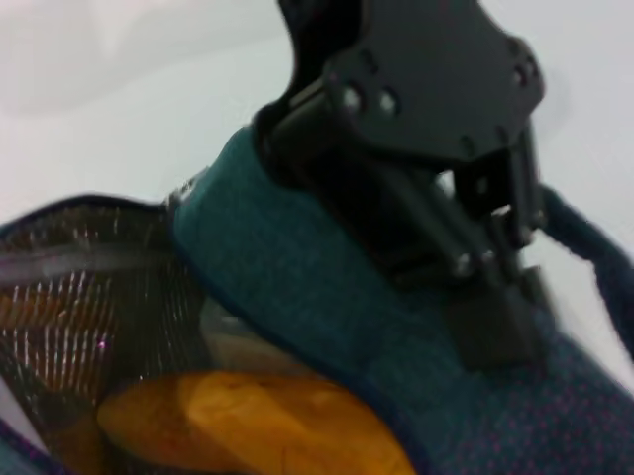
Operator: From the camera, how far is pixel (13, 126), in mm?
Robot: About 441 mm.
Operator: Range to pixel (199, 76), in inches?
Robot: Close to 18.7 in.
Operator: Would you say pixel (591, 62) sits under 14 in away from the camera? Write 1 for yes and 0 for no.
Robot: 0
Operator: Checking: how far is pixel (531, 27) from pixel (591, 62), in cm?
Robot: 5.9 cm
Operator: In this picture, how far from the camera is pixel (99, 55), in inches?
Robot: Somewhere near 18.8 in.
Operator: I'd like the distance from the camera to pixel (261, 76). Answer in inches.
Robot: The camera is 18.8 in from pixel (261, 76).
